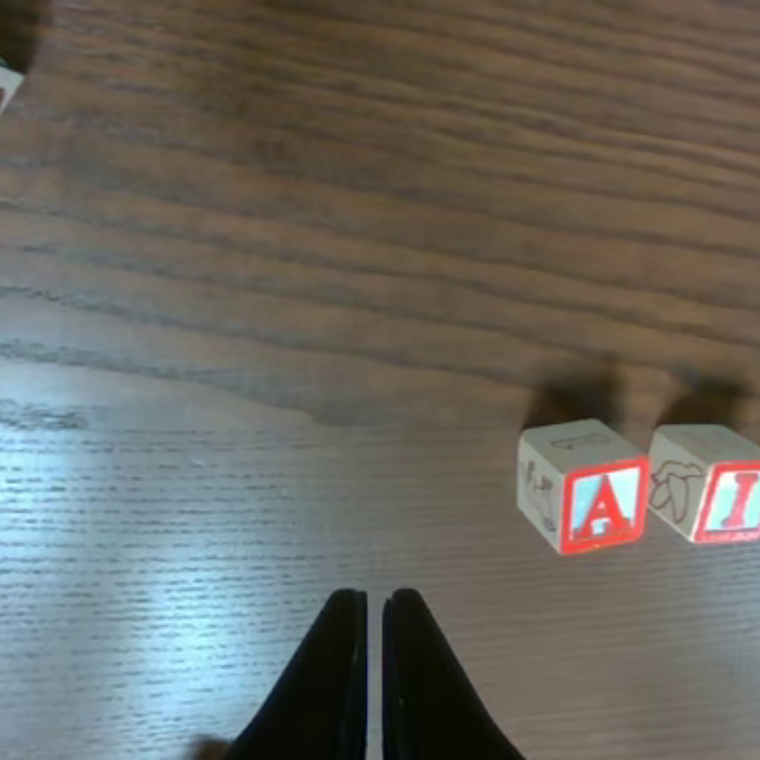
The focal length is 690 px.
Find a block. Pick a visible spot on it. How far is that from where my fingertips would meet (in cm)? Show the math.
Where the fingertips would meet: pixel (364, 623), depth: about 9.5 cm
Block: pixel (583, 467), depth: about 20.4 cm
Ahead = object depth - fingertip depth = 20.4 - 9.5 = 10.9 cm
Right of the fingertips: about 6.4 cm
Down from the fingertips: about -0.8 cm
Distance = sqrt(ahead^2 + right^2 + down^2) = sqrt(10.9^2 + 6.4^2 + (-0.8)^2) = 12.7 cm
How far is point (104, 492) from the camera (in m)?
0.199
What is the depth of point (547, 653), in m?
0.268
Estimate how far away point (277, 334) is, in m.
0.197
